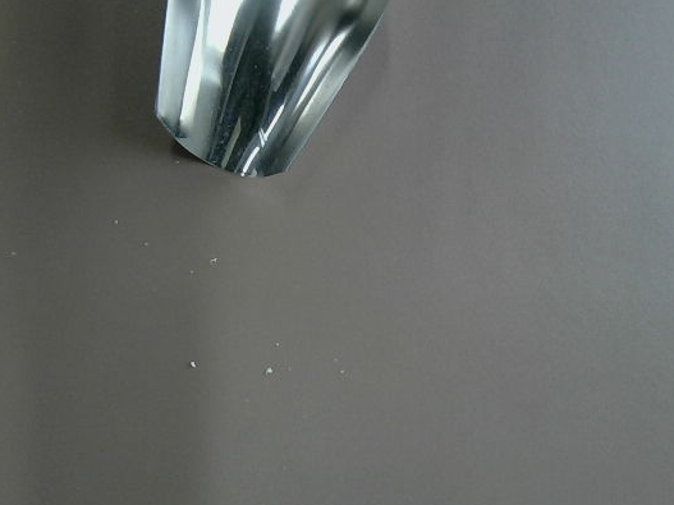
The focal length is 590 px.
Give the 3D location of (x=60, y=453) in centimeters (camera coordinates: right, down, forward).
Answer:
(-14.3, 10.4, 31.1)

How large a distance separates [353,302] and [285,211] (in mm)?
59

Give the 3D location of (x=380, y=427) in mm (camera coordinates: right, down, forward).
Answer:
(23, 93, 315)

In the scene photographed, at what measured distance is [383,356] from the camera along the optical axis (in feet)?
1.02

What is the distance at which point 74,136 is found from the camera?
296mm

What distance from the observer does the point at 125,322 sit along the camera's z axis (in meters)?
0.31

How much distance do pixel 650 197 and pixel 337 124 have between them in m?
0.17

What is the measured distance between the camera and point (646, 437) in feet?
1.05

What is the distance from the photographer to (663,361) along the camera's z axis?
0.32 meters

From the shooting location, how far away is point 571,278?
12.23 inches

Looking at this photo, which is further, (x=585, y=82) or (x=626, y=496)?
(x=626, y=496)

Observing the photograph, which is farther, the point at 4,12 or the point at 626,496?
the point at 626,496

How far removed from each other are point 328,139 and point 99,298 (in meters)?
0.14

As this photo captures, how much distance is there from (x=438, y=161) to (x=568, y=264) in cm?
8.8

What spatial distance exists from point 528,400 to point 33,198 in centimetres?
27.6

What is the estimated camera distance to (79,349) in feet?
1.00

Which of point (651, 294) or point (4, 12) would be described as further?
point (651, 294)

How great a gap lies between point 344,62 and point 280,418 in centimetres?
18.4

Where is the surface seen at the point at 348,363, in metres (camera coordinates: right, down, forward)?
(0.006, 0.058, 0.311)

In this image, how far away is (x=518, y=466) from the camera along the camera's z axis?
319 millimetres

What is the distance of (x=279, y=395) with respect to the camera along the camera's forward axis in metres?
0.31
